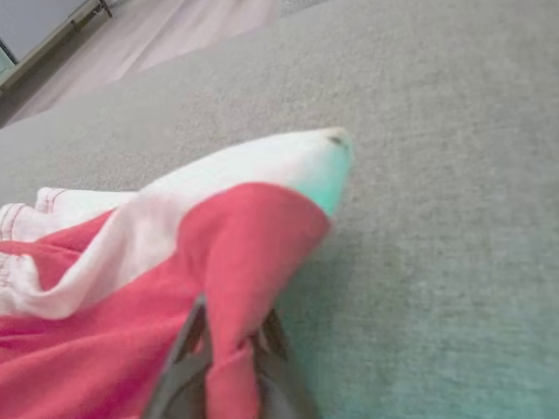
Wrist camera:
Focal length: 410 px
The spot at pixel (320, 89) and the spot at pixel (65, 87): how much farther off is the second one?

176.5 centimetres.

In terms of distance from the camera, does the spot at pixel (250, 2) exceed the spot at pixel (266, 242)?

Yes.

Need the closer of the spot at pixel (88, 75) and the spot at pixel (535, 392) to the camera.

The spot at pixel (535, 392).

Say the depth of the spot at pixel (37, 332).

10.7 centimetres.

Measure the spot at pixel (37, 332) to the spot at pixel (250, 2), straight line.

181.8 centimetres.

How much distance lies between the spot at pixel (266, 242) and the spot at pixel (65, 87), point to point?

221.7 centimetres.

